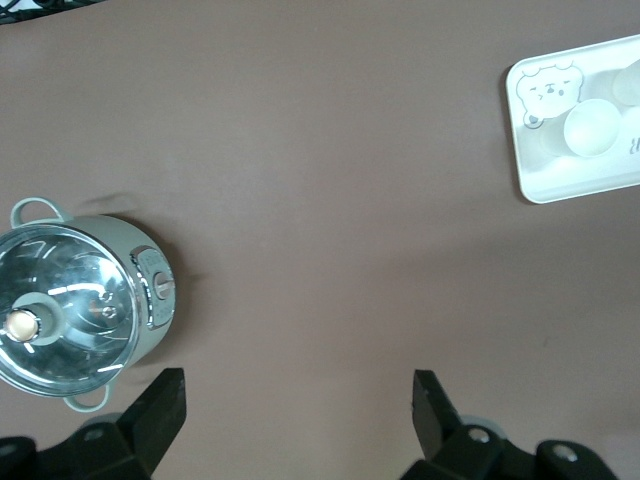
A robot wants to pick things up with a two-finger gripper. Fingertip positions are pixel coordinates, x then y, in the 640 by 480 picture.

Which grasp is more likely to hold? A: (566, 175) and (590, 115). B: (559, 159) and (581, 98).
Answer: B

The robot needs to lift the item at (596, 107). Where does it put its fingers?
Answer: [[574, 100], [586, 162]]

